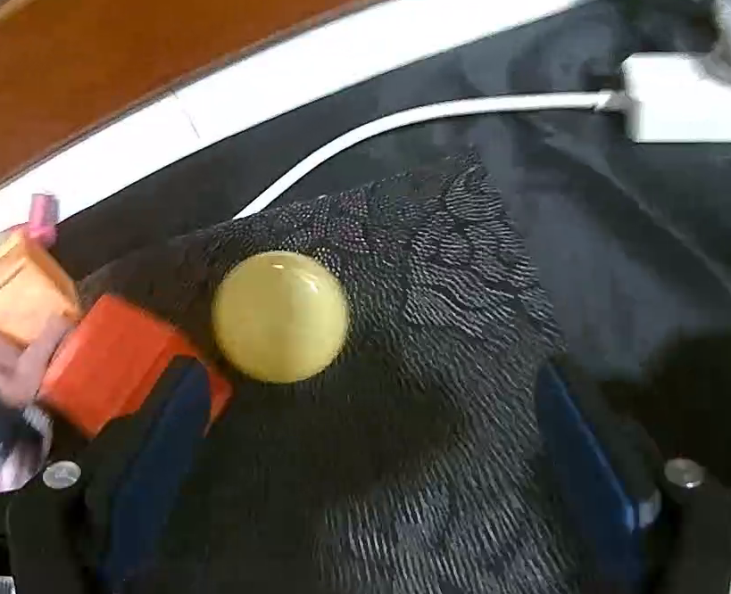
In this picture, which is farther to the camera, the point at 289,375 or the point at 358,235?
the point at 358,235

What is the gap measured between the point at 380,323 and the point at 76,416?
0.441 ft

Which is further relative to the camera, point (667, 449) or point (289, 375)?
point (289, 375)

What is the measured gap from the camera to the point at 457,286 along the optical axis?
23.9cm

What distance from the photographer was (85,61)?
0.30 metres

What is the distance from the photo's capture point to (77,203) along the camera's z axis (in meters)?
0.38

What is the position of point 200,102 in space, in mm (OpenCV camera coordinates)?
(-116, -133, 351)

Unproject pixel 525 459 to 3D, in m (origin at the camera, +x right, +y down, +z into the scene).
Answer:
(0.057, 0.060, 0.186)

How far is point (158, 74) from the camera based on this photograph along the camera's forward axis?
12.73 inches

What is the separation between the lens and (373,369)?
0.23m

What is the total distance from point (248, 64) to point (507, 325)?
0.25m

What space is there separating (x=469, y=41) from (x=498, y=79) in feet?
0.20

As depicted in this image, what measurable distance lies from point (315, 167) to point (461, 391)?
0.556 ft

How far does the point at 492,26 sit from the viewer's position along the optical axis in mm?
365

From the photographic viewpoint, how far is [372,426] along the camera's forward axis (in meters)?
0.21

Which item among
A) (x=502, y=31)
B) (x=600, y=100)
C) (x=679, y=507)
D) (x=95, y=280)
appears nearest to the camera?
(x=679, y=507)

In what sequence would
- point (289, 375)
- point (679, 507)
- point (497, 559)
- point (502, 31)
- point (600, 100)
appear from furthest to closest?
point (502, 31) > point (600, 100) > point (289, 375) > point (497, 559) > point (679, 507)

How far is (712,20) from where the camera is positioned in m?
0.30

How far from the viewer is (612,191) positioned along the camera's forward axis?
0.798ft

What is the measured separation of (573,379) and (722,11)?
0.833 ft

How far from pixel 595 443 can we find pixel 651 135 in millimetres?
231

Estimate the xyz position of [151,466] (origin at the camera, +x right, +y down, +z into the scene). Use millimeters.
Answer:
(-37, 31, 88)

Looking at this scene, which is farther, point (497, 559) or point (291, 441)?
point (291, 441)
